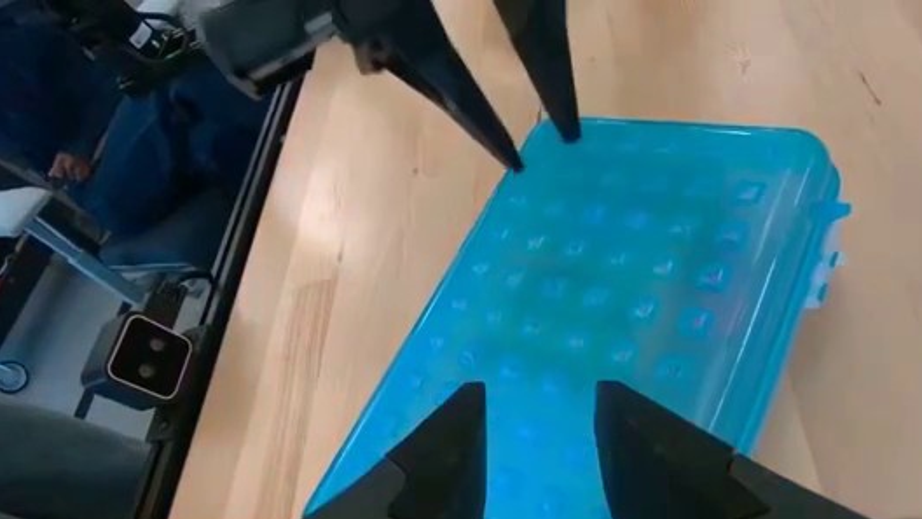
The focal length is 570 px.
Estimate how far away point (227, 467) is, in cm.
31.5
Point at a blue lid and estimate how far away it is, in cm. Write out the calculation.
Pixel: (633, 273)
Edges: (450, 265), (752, 445)
Size in pixels = √((752 − 450)² + (445 − 265)²) = 352 px
Physical size ≈ 12.2 cm
Depth = focal length × physical size ÷ size in pixels = 570 × 12.2 ÷ 352 = 19.8 cm
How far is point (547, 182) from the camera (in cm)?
22.3
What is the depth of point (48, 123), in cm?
113.6
